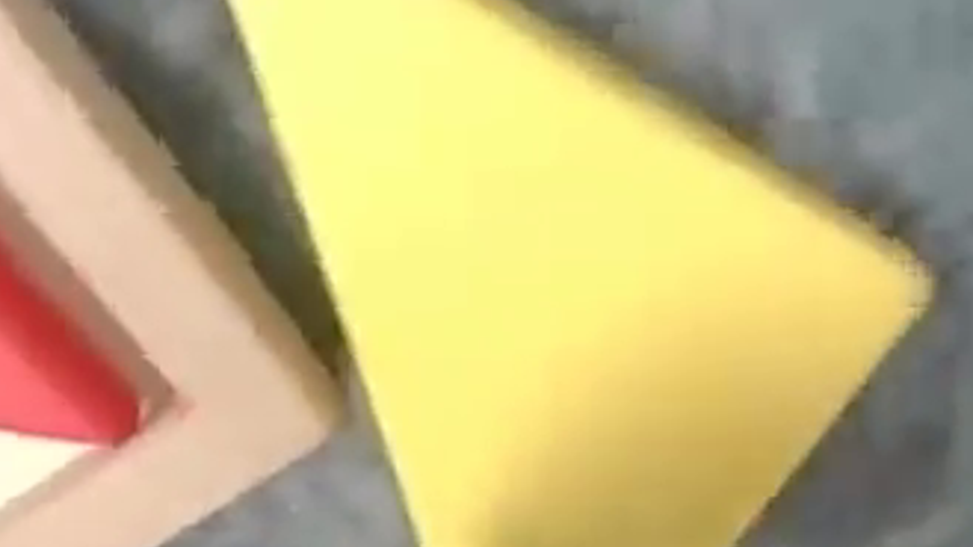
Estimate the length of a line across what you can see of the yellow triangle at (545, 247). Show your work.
True size ≈ 3.9 cm
Edges: (340, 321), (772, 167)
Size in pixels = √((772 - 340)² + (321 - 167)²) = 459 px
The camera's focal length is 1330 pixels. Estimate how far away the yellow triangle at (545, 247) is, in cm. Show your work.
Depth = focal length × true size / size in pixels = 1330 × 3.9 / 459 = 11.3 cm
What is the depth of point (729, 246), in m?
0.112
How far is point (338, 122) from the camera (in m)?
0.108
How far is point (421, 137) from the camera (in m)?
0.109
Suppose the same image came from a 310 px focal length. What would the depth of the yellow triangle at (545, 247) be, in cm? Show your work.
Depth = focal length × true size / size in pixels = 310 × 3.9 / 459 = 2.6 cm
